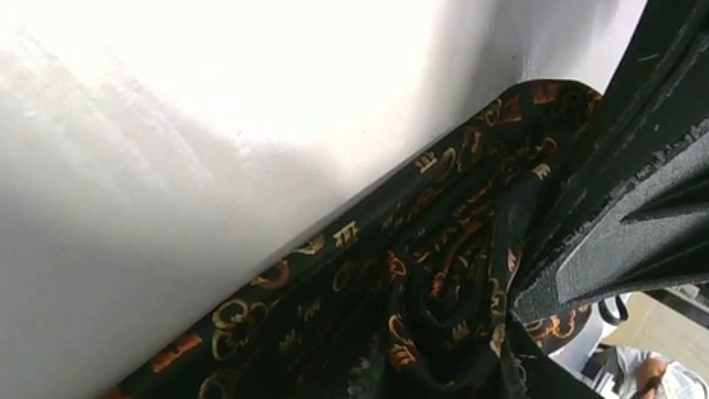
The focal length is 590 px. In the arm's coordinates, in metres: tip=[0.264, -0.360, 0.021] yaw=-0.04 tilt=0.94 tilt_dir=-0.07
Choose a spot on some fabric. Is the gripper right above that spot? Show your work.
Fabric: at (416, 270)
Spot straight below the gripper: (401, 291)
Error right in the picture ≈ -0.006 m, ignoring height (the point only appears right of the landing spot because of the viewpoint)
Error up in the picture ≈ 0.026 m
Picture right, in the arm's axes = (cos(yaw), sin(yaw)) = (cos(-0.04), sin(-0.04)) = (0.999, -0.040)
Picture up, in the arm's axes = (-sin(yaw), cos(yaw)) = (0.040, 0.999)
Move = error right × picture right + error up × picture up = -0.006 × (0.999, -0.040) + 0.026 × (0.040, 0.999) = (-0.005, 0.026) m
Goal = tip + move = (0.264, -0.360) + (-0.005, 0.026) = (0.259, -0.334) m
Distance to move = √((-0.005)² + 0.026²) = 0.026 m
Lined up (within 0.02 m)? 0.026 ≥ 0.02, so no
